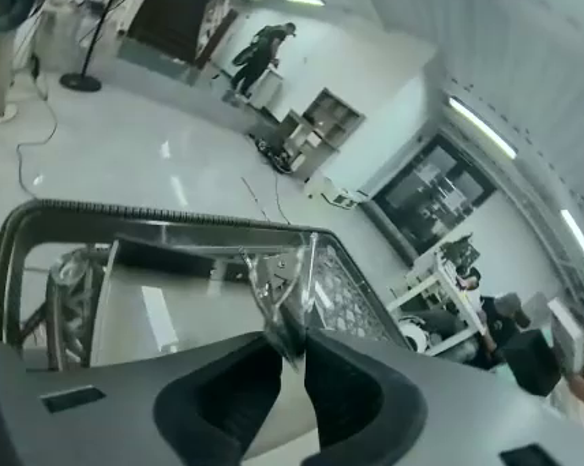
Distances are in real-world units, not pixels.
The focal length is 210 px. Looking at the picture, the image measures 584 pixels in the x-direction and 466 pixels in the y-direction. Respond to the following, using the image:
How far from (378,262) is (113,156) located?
3339 millimetres

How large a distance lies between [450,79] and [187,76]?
4.07 meters

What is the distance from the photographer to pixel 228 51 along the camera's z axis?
4.34 meters

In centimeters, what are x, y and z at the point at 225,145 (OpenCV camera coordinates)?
(-78.4, -103.6, 225.9)

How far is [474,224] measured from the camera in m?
3.56

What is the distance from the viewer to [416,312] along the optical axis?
1.71 m

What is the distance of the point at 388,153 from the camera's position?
11.545 feet

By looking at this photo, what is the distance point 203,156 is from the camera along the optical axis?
1.81 meters

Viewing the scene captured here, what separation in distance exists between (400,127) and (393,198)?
2.02 m

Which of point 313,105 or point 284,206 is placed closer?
point 284,206

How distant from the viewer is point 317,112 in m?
2.98

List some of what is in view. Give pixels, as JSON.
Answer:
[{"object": "container", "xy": [157, 311]}]

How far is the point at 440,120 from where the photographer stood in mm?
3567

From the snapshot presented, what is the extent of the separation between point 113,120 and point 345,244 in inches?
109.10

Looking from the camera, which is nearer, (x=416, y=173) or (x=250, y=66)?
(x=250, y=66)

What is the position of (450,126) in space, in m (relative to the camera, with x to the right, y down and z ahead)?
(3.414, -2.290, 3.451)

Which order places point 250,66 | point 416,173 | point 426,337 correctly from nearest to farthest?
point 426,337
point 250,66
point 416,173

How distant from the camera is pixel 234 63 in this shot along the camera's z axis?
2904 millimetres
